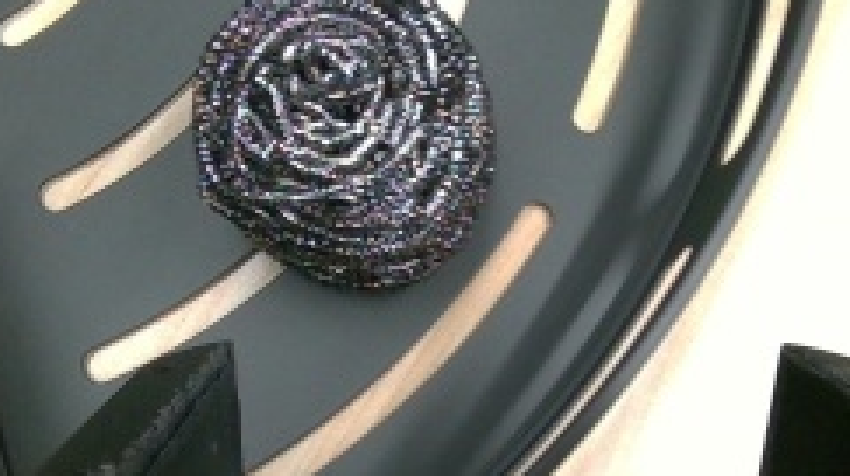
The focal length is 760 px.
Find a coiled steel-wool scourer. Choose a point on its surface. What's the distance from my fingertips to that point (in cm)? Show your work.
Where the fingertips would meet: at (502, 393), depth ≈ 11.4 cm
Coiled steel-wool scourer: at (341, 92), depth ≈ 13.6 cm
Ahead = object depth − fingertip depth = 13.6 − 11.4 = 2.2 cm
Right of the fingertips ≈ -2.7 cm
Down from the fingertips ≈ -5.2 cm
Straight-line distance = √(ahead² + right² + down²) = √(2.2² + (-2.7)² + (-5.2)²) = 6.3 cm
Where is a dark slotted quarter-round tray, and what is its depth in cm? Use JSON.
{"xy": [428, 386], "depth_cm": 17.1}
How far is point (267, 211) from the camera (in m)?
0.14
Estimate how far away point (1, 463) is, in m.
0.16
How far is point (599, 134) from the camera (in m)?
0.18
